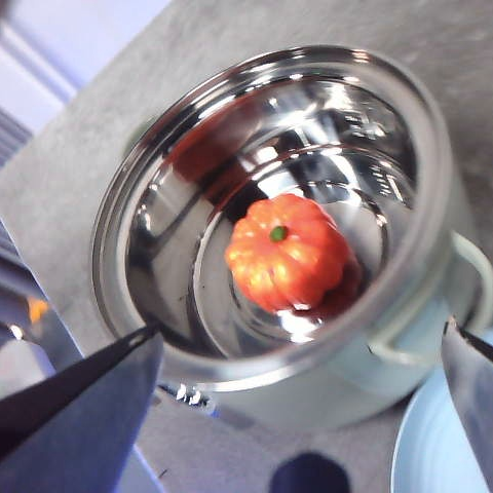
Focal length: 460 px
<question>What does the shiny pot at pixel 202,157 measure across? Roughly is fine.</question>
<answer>About 23 cm, judging by the image.</answer>
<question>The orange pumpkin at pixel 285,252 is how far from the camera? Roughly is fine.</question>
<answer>Around 29 cm.</answer>
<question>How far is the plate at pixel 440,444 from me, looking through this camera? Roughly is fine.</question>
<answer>The plate at pixel 440,444 sits about 30 cm away.</answer>
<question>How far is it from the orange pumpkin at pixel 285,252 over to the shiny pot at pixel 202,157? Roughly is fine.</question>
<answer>Roughly 12 cm.</answer>
